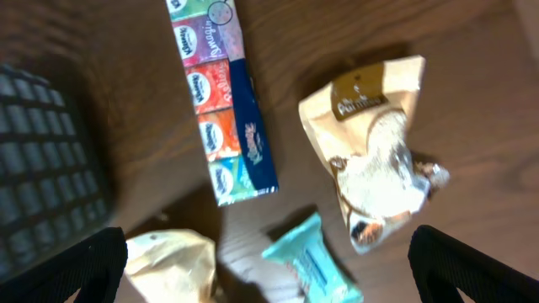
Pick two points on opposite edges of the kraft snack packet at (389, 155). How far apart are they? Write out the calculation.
Physical span ≈ 18.9 cm
Edge pixels: (354, 71), (413, 212)
Span in pixels = √((413 − 354)² + (212 − 71)²) = 153 px
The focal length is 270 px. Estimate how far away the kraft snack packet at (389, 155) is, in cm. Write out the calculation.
Depth = focal length × physical span ÷ span in pixels = 270 × 18.9 ÷ 153 = 33.4 cm
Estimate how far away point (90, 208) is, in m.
0.298
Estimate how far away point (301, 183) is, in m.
0.365
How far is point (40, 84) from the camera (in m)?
0.298
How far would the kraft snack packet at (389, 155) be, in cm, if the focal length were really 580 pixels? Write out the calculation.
Depth = focal length × physical span ÷ span in pixels = 580 × 18.9 ÷ 153 = 71.6 cm
